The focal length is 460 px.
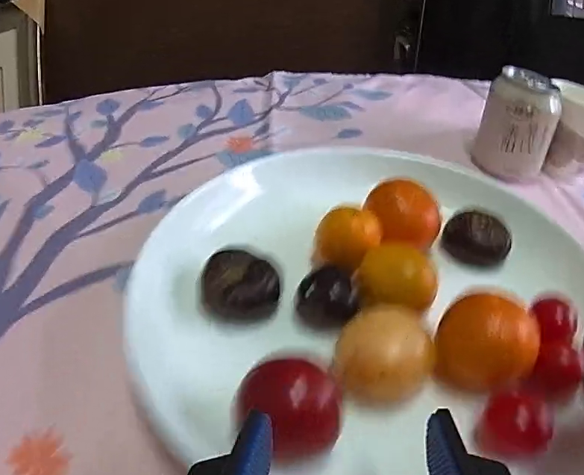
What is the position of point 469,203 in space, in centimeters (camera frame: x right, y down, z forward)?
(11.6, -2.5, 28.9)

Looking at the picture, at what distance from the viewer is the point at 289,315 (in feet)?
0.742

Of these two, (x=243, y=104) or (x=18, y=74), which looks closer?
(x=243, y=104)

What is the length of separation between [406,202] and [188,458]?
17.3 cm

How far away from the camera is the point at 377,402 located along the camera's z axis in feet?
0.596

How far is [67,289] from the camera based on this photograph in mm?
242

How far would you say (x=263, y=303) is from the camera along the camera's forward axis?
213mm

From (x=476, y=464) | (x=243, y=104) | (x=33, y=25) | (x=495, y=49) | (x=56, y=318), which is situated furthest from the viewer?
(x=495, y=49)

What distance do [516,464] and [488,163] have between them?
0.276 meters

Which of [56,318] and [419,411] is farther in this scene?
[56,318]

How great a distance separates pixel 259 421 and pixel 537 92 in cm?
33.8

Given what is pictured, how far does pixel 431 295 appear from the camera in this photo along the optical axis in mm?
212

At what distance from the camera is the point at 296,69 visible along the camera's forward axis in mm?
1034

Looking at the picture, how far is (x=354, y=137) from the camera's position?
39.5 cm

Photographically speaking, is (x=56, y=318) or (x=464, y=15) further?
(x=464, y=15)

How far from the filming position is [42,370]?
199 mm

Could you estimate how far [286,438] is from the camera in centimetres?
14.6

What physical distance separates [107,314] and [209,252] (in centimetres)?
6.5

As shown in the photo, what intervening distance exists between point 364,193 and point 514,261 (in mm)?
108

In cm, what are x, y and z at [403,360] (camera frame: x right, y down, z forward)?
(4.4, 4.9, 17.5)

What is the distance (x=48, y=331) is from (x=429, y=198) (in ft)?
0.732

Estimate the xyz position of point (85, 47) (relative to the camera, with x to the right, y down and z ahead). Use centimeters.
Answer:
(-47.2, -44.2, 90.7)

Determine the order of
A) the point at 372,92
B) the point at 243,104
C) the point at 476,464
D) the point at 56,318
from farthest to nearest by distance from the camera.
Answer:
the point at 372,92 → the point at 243,104 → the point at 56,318 → the point at 476,464
